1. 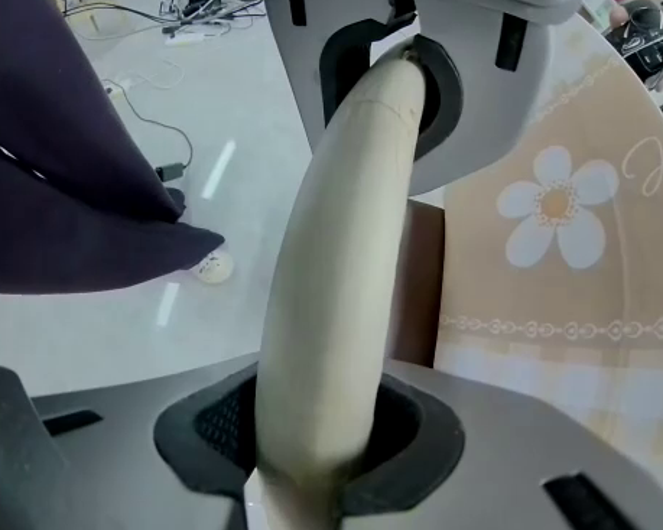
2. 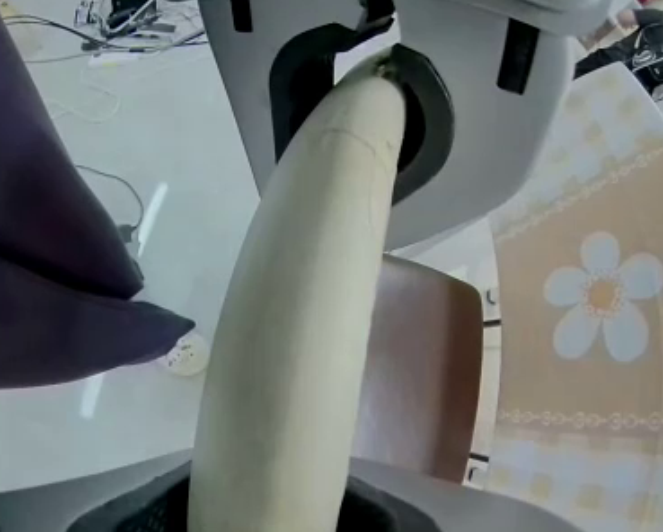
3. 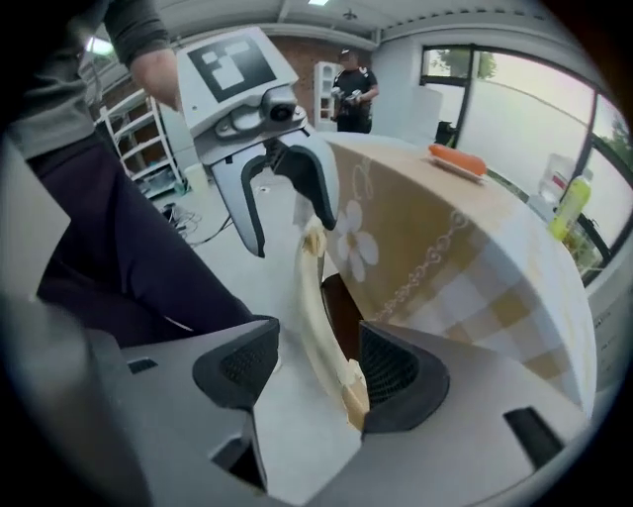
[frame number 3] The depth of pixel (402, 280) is 8 inches.
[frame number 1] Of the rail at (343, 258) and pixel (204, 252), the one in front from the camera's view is the rail at (343, 258).
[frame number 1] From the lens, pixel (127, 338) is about 22 inches away.
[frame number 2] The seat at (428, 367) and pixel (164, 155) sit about 37 inches from each other.
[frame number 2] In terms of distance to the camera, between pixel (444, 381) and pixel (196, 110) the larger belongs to pixel (196, 110).
